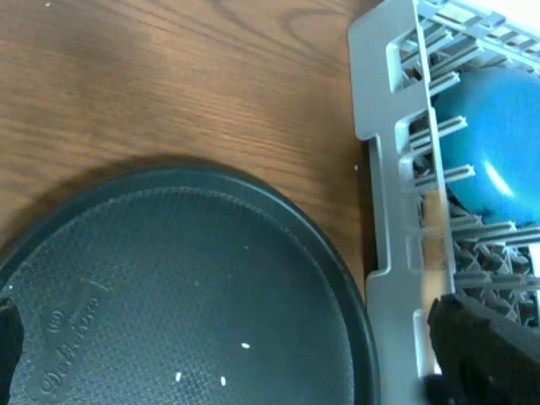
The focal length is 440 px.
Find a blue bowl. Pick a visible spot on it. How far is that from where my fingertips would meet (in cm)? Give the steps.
Where the fingertips would meet: pixel (224, 318), depth ≈ 9.5 cm
Blue bowl: pixel (521, 145), depth ≈ 46.6 cm
Forward = object depth - fingertip depth = 46.6 - 9.5 = 37.1 cm
Right of the fingertips ≈ 31.8 cm
Down from the fingertips ≈ -5.4 cm
Total distance = √(forward² + right² + down²) = √(37.1² + 31.8² + (-5.4)²) = 49.2 cm
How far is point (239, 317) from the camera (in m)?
0.381
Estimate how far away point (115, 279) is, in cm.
34.7
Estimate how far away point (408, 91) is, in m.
0.451
